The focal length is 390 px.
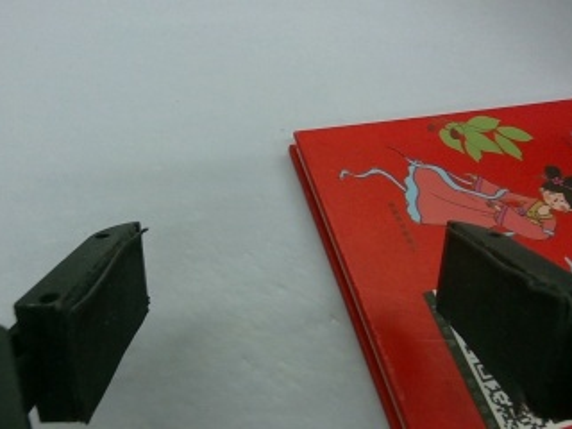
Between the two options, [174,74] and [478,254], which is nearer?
[478,254]

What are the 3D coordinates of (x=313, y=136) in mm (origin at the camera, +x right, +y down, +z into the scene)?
(10, -30, 151)

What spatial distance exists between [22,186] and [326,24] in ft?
0.57

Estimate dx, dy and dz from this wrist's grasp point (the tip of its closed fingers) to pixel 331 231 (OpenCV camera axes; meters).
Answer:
(0.012, -0.002, 0.015)

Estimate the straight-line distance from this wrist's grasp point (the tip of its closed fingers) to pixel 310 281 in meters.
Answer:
0.02

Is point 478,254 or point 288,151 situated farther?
point 288,151

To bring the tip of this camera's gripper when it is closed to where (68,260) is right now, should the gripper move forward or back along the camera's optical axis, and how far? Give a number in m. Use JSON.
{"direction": "back", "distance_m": 0.045}

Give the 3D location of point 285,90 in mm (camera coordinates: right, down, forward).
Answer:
(-1, -58, 181)

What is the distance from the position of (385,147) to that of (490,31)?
14.3 cm

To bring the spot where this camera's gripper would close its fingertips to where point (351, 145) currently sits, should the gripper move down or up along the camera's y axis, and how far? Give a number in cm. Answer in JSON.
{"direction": "up", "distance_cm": 3.4}

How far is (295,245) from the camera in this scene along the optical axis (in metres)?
0.14

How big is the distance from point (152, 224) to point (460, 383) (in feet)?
0.35

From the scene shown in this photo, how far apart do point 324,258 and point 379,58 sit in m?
0.12

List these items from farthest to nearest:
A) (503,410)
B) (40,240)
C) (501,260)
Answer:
(40,240) > (503,410) > (501,260)

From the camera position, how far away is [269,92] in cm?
17.9

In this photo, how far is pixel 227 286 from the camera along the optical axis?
0.411 feet

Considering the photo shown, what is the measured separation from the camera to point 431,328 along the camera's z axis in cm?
11.4

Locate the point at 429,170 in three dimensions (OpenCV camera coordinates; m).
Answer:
(0.053, -0.016, 0.147)

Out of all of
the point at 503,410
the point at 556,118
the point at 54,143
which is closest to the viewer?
the point at 503,410

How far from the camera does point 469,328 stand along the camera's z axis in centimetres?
8.3

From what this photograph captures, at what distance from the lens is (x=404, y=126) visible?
6.27 inches

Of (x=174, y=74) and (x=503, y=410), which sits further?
(x=174, y=74)

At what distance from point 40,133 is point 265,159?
9.2 centimetres

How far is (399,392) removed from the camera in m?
0.10

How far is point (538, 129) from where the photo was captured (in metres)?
0.17

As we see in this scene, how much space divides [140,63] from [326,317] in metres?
0.14

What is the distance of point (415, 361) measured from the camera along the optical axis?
10.9 centimetres
